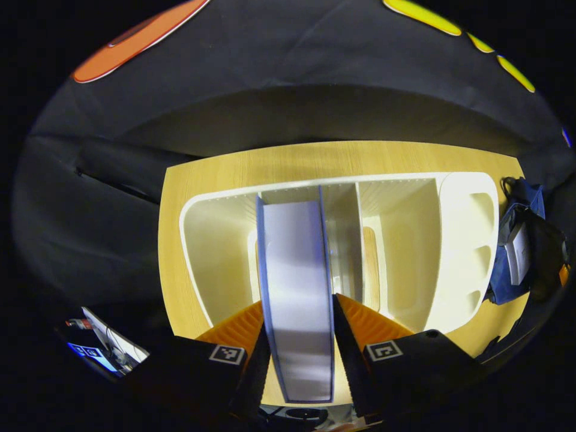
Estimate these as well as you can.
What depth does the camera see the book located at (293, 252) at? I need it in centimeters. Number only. 10.1
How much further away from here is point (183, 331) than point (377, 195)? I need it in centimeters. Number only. 11.6
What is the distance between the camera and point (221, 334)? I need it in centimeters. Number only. 8.2
